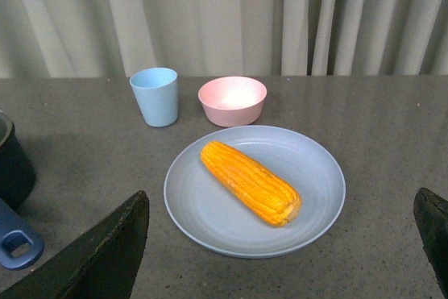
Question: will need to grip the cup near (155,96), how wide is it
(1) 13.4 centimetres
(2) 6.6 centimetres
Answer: 2

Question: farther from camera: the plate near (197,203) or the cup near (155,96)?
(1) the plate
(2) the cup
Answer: 2

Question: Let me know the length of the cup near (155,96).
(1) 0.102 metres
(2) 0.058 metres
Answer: 1

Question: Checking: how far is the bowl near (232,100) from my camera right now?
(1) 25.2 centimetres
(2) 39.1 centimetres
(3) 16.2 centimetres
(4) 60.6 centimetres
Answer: 4

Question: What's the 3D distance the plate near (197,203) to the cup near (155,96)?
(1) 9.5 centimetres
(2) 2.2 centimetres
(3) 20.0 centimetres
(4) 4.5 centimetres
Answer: 3

